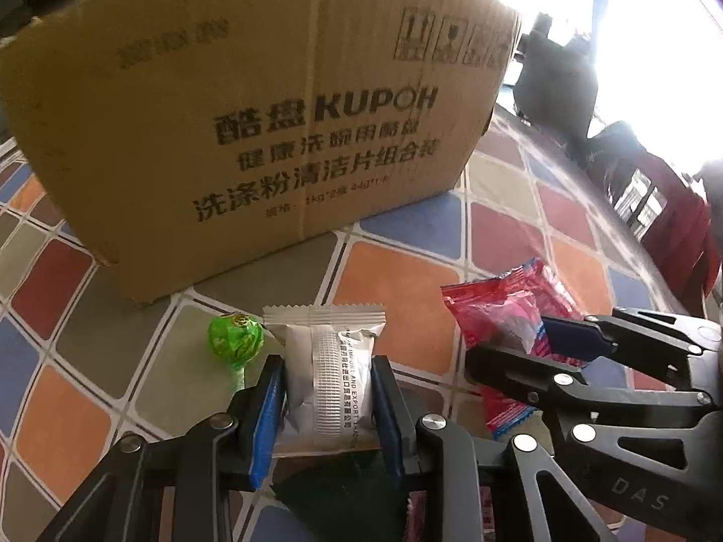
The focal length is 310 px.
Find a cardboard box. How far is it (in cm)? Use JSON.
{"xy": [249, 134], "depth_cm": 10.0}
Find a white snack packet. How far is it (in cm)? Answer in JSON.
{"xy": [327, 371], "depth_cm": 10.5}
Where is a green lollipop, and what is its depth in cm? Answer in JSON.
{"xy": [235, 339], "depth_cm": 12.5}
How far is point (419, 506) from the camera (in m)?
0.098
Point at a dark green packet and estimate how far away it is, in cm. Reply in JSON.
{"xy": [345, 506], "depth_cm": 10.3}
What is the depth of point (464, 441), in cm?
6.8
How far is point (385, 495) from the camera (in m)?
0.106
